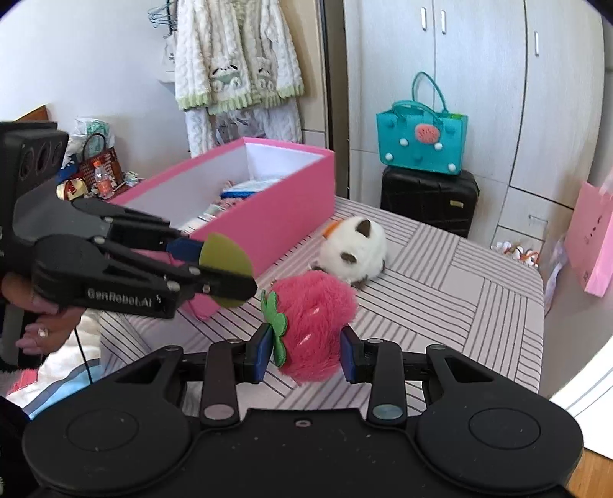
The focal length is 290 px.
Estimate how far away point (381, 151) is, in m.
0.94
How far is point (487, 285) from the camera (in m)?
0.33
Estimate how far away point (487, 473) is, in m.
0.03
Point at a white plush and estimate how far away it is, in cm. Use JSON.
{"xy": [352, 253], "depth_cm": 31.3}
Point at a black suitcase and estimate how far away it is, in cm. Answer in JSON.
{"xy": [443, 201], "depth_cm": 87.8}
